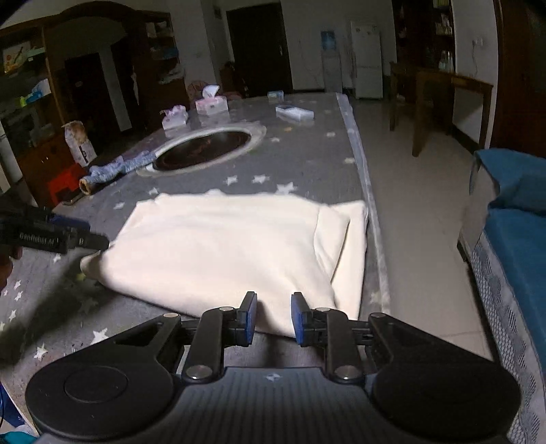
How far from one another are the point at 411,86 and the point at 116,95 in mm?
5190

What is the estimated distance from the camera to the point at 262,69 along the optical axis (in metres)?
4.096

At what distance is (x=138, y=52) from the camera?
2676 mm

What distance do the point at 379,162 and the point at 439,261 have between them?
3.573 ft

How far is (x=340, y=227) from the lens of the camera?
232 millimetres

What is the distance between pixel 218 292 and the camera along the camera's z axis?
0.181m

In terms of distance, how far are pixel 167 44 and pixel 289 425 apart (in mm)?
4674

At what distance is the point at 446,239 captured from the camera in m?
1.110

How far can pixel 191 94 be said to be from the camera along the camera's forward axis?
375.0 centimetres

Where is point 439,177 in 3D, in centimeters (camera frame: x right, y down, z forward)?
(126.3, -45.0, 158.4)

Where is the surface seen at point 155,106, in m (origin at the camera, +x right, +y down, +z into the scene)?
(-1.845, -2.042, 3.303)

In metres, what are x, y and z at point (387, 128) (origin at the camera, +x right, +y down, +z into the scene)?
(1.296, -1.220, 2.480)

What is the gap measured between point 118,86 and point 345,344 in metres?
5.392

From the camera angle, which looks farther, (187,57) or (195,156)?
(187,57)

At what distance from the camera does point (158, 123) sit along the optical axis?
346.8cm

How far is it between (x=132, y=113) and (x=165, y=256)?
16.360 feet

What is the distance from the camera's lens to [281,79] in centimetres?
420.4

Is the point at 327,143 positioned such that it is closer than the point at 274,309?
No

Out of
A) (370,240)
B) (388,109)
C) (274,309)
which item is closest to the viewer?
(274,309)

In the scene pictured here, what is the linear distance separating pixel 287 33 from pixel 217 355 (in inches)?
203.10

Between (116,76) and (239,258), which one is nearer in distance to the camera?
(239,258)

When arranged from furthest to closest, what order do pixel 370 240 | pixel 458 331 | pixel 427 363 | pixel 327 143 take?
pixel 458 331
pixel 327 143
pixel 370 240
pixel 427 363

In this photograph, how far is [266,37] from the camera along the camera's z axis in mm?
3664
